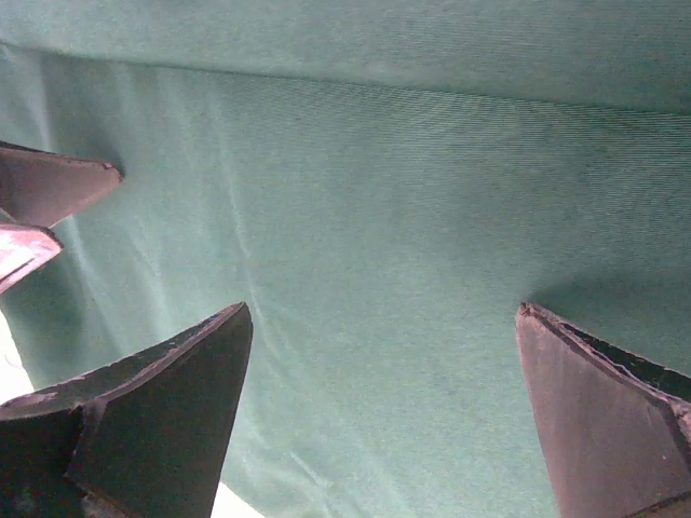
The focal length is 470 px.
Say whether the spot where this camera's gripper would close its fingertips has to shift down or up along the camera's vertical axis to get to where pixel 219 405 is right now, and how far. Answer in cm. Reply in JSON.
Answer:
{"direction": "down", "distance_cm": 2.1}

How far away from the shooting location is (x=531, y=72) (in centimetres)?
11.5

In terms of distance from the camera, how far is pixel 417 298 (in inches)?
6.88

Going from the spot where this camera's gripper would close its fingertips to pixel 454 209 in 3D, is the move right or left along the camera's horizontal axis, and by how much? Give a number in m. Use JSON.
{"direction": "right", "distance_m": 0.023}

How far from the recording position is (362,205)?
17.7 cm

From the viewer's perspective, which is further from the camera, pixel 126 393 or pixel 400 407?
pixel 400 407

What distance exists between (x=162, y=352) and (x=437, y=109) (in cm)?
10.1

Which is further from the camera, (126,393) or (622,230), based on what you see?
(622,230)

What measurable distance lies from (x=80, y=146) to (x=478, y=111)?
303mm

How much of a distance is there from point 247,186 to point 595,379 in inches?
6.81

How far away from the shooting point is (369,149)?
0.539ft

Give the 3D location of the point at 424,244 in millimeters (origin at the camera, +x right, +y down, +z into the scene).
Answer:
(28, -5, 163)

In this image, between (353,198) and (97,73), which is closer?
(353,198)

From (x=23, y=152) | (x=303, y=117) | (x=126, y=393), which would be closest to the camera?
(x=126, y=393)

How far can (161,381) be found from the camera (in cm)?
9.3

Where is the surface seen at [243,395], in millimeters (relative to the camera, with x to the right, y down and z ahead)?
(-66, 90, 313)

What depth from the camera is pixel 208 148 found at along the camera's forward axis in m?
0.230

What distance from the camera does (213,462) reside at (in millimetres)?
120

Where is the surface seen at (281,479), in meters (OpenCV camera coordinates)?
(-0.043, 0.151, 0.322)

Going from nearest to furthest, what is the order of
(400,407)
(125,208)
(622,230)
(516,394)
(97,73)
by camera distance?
(622,230)
(516,394)
(400,407)
(97,73)
(125,208)

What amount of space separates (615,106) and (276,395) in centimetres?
23.4

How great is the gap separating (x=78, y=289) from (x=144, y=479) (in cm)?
43.6

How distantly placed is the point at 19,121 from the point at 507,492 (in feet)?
1.435

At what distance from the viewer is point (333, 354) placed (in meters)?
0.226

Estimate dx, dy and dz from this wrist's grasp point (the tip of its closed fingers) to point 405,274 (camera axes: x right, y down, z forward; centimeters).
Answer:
(1.1, -1.1, 2.6)

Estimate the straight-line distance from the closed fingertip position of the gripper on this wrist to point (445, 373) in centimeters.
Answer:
4.9

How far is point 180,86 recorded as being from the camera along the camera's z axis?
0.225m
